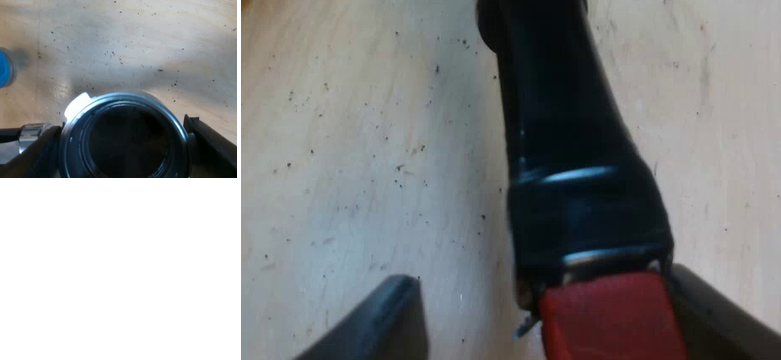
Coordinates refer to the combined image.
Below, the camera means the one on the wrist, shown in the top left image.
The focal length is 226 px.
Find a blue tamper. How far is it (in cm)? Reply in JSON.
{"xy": [4, 68], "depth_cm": 27.6}
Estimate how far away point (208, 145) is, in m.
0.087
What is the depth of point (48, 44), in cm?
26.3
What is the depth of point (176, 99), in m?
0.221
